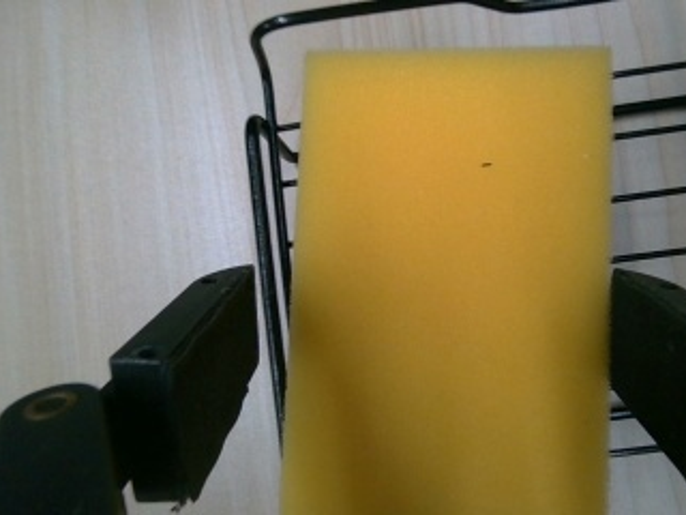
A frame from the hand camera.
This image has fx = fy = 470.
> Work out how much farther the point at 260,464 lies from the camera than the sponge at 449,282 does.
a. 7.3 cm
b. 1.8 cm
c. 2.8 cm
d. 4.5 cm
a.
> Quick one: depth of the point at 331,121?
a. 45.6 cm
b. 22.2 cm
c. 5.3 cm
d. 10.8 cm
d.
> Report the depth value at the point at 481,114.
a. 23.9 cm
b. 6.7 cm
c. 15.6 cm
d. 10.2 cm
d.
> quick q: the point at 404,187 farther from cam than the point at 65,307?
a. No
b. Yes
a.
